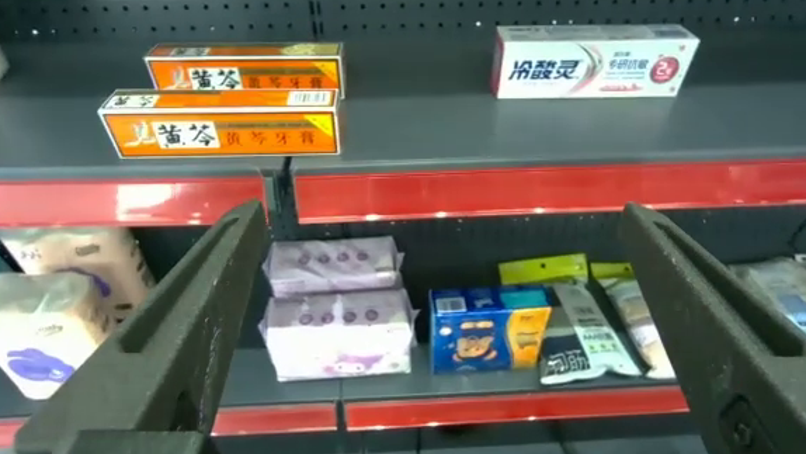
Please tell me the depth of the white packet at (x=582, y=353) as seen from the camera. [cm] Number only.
68.2
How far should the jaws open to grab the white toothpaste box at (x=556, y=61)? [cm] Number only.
6.9
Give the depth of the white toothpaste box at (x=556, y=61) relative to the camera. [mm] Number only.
445
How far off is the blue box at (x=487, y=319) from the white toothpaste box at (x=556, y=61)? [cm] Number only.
33.6
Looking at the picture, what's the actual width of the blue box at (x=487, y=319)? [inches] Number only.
6.3
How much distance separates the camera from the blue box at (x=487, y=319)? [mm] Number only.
619
